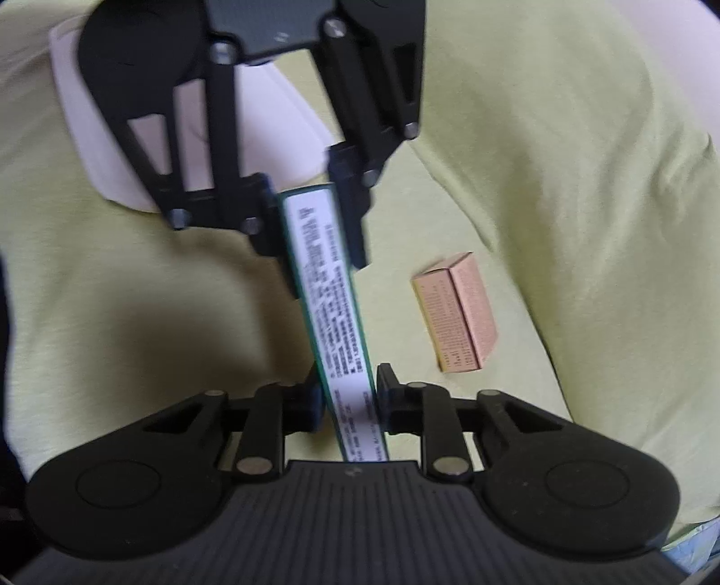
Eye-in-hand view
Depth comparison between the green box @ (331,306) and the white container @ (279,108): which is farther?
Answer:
The white container
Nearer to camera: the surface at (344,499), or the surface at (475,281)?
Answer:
The surface at (344,499)
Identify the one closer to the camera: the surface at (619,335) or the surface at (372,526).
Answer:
The surface at (372,526)
